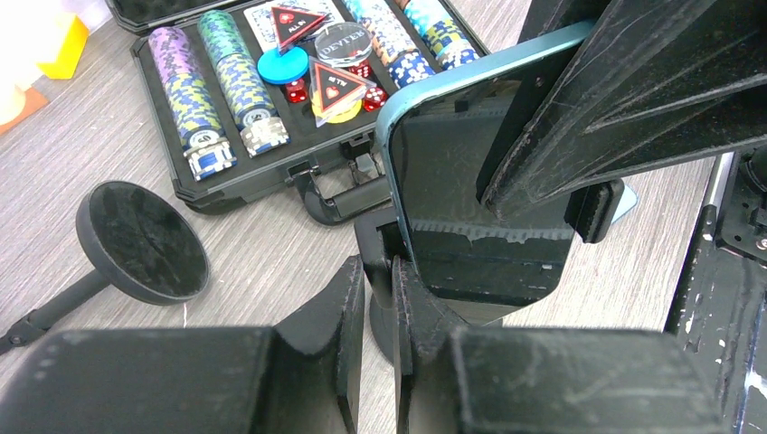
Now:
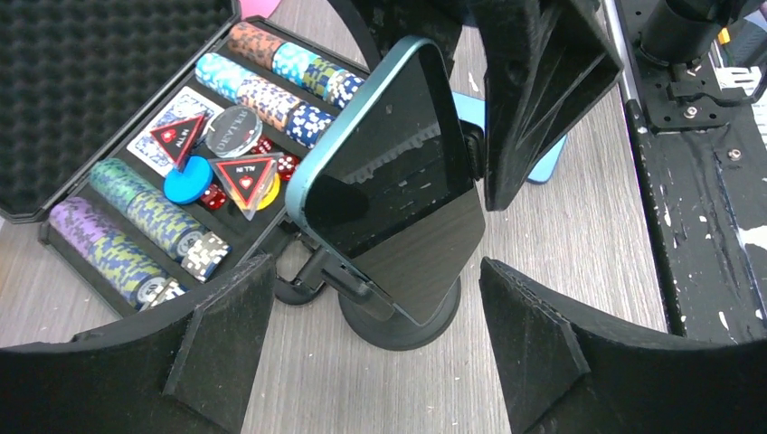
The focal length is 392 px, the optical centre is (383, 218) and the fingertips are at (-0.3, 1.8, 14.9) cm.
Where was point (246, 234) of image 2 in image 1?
[309, 136]
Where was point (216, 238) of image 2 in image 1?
[282, 125]
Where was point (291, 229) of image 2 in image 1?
[350, 153]
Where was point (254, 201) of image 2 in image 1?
[330, 112]
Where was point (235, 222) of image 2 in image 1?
[303, 122]
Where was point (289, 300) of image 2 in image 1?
[314, 214]
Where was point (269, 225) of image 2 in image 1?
[333, 139]
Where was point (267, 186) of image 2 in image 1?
[347, 106]
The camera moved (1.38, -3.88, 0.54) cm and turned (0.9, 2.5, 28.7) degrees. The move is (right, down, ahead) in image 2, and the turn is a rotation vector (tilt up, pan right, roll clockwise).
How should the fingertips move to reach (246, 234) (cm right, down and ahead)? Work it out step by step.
Same point in image 1: (309, 136)
Lens distortion: small
Corrected for the turn = (309, 136) rotated by (-0.9, -2.5, -28.7) degrees = (263, 191)
Shift in y = 191 - 234 = -43 px
Pixels from centre = 191 - 218 = -27 px
Depth = (focal length * move down - pixels from centre * move ahead) / shift = (392 * (-3.88) - (-27) * 0.54) / (-43) = (-1520.96 - (-14.58)) / (-43) = -1506.38 / (-43) = 35.0 cm
Right of the camera = (x - centre x) * depth / focal length = (246 - 383) * 35.0 / 392 = -12.2 cm
Down from the camera = (y - centre y) * depth / focal length = (234 - 218) * 35.0 / 392 = 1.4 cm
From the fingertips = (right, down, depth) - fingertips = (-12.2, 1.4, 35.0) - (-0.3, 1.8, 14.9) = (-11.9, -0.4, 20.1) cm
Between the fingers? no
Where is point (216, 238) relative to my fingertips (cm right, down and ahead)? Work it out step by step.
Same point in image 1: (282, 125)
Lens distortion: small
Corrected for the turn = (282, 125) rotated by (-0.9, -2.5, -28.7) degrees = (233, 195)
Shift in y = 195 - 238 = -43 px
Pixels from centre = 195 - 218 = -23 px
Depth = (focal length * move down - pixels from centre * move ahead) / shift = (392 * (-3.88) - (-23) * 0.54) / (-43) = (-1520.96 - (-12.42)) / (-43) = -1508.54 / (-43) = 35.1 cm
Right of the camera = (x - centre x) * depth / focal length = (216 - 383) * 35.1 / 392 = -15.0 cm
Down from the camera = (y - centre y) * depth / focal length = (238 - 218) * 35.1 / 392 = 1.8 cm
From the fingertips = (right, down, depth) - fingertips = (-15.0, 1.8, 35.1) - (-0.3, 1.8, 14.9) = (-14.7, 0.0, 20.2) cm
Between the fingers? no
